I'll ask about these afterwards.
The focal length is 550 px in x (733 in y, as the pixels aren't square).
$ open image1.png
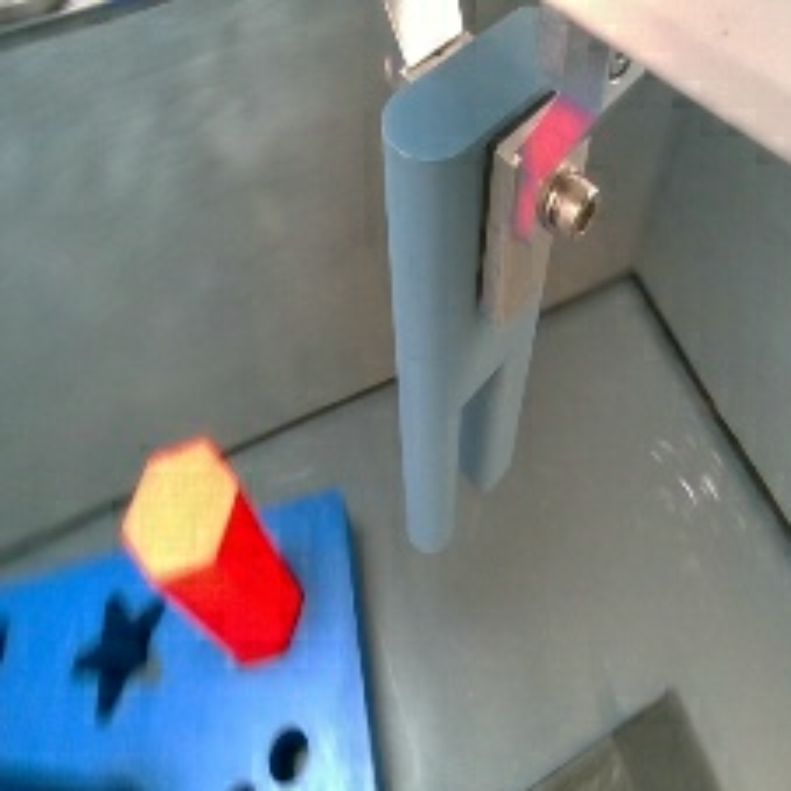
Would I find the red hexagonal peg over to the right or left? Left
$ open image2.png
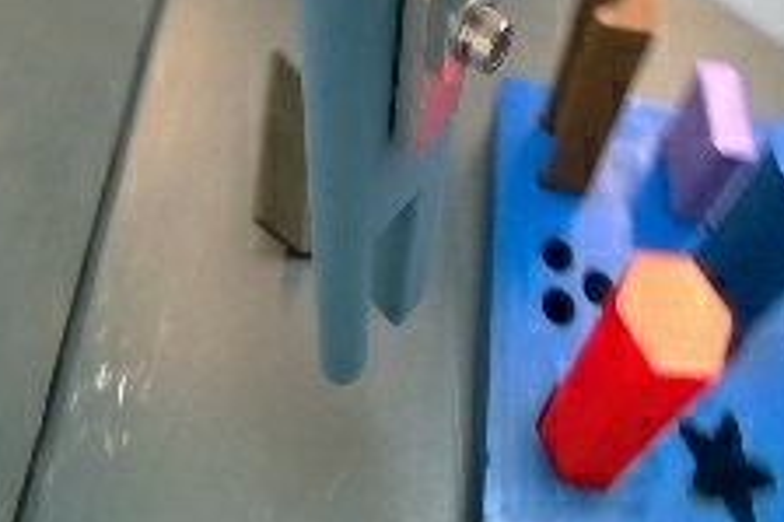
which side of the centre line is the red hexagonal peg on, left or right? Right
